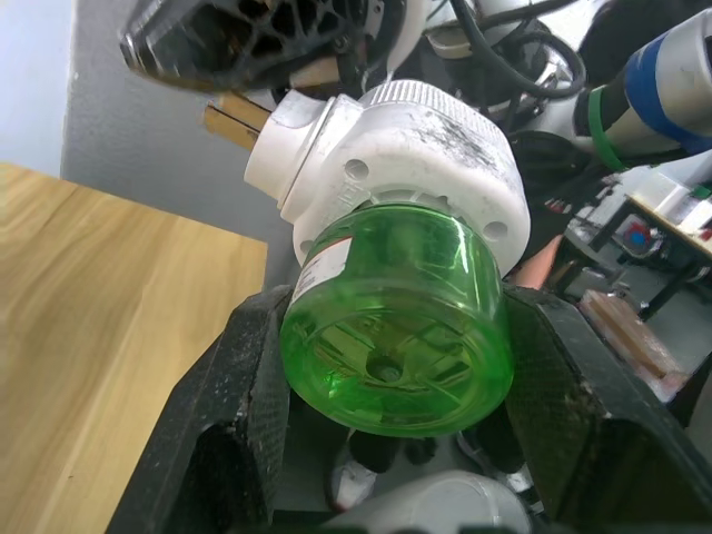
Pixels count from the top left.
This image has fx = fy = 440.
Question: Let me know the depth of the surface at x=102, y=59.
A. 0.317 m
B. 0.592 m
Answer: B

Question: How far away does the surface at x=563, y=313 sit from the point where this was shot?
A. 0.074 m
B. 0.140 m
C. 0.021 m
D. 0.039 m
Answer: A

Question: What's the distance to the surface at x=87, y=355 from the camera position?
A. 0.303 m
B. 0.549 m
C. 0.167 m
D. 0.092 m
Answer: A

